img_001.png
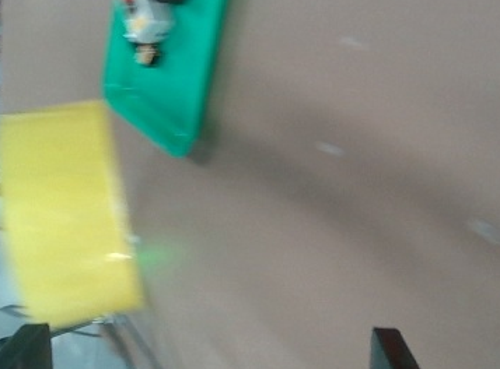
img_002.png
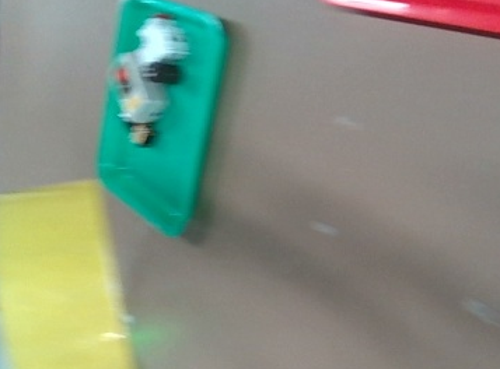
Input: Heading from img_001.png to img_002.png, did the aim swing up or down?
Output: up
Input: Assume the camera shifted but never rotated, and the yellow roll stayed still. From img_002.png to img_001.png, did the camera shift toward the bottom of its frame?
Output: yes
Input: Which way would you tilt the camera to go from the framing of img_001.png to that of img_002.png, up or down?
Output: up
